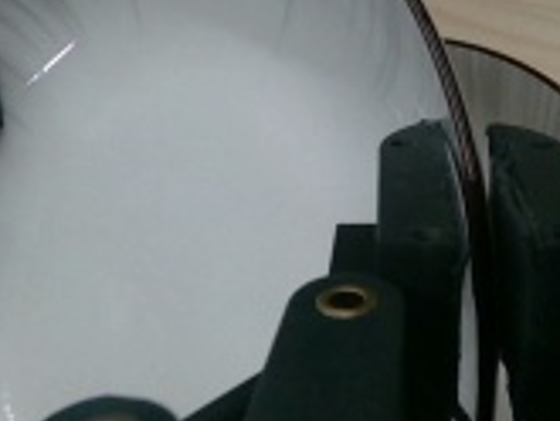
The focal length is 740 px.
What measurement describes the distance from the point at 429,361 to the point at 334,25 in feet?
0.251

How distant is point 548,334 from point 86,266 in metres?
0.135

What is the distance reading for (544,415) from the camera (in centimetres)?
7.9

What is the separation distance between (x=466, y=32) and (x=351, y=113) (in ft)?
0.405

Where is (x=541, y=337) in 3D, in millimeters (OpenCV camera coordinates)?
(28, 14, 77)

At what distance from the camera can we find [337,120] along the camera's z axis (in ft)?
0.468

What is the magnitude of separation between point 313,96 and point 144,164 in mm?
51

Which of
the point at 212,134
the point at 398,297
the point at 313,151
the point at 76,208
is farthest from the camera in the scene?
the point at 76,208

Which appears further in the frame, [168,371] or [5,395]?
[5,395]

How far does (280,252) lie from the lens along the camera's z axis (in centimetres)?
15.3

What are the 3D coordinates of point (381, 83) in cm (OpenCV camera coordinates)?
(1.8, -2.2, 12.8)

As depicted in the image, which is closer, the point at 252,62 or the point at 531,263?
the point at 531,263

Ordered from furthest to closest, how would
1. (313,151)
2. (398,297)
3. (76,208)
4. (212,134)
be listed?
(76,208)
(212,134)
(313,151)
(398,297)

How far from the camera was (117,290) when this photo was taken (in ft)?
0.603

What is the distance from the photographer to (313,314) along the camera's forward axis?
0.236 ft

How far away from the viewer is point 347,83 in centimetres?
13.7

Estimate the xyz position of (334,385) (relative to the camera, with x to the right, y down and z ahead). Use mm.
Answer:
(5, 14, 62)

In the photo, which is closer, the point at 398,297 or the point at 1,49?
the point at 398,297

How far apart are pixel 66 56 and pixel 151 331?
0.070 meters

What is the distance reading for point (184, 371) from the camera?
167 millimetres

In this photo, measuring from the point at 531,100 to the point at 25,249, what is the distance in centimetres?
13.0

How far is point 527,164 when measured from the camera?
0.092m

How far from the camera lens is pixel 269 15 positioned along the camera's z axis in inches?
5.98
